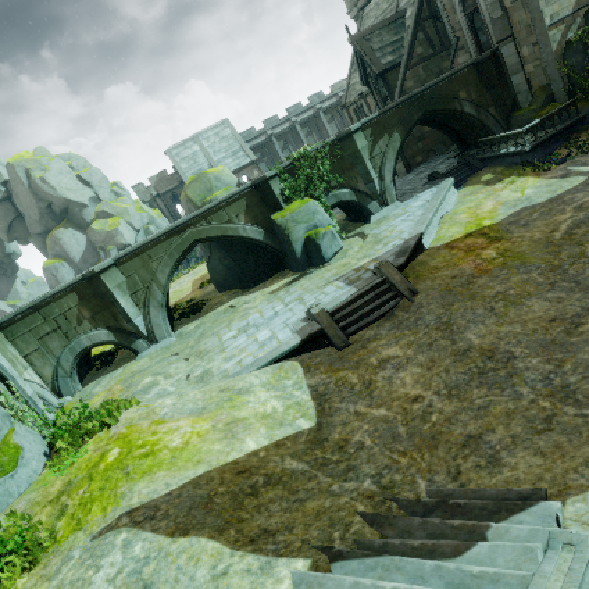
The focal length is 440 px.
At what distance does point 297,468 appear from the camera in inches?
382

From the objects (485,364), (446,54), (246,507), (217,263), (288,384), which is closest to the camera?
(246,507)

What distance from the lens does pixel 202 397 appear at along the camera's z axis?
14.0 metres

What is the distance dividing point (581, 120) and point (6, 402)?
2794 cm

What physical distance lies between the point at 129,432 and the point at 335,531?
7.11 m

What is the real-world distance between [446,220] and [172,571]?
711 inches

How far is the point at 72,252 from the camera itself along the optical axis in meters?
51.4

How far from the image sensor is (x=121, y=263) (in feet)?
73.8

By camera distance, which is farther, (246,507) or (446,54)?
(446,54)

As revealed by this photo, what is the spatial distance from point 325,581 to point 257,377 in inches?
311

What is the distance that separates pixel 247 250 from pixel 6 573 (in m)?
17.5

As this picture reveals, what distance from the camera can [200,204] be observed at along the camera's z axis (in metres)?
25.6

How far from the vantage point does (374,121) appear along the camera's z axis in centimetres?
2384

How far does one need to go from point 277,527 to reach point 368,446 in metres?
2.69

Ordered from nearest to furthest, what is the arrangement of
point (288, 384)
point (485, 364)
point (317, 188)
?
point (485, 364) < point (288, 384) < point (317, 188)

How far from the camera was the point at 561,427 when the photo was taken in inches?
307

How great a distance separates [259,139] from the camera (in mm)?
58287

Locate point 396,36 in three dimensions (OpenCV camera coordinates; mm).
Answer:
(7639, -19037, 32256)

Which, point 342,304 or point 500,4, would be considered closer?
point 342,304

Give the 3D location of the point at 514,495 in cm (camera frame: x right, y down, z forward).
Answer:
(355, 322, 686)

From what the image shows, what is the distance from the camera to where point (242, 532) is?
812 centimetres

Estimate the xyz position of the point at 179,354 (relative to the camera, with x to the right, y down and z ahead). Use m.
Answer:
(-5.06, 2.71, 20.53)

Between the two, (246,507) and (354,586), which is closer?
(354,586)
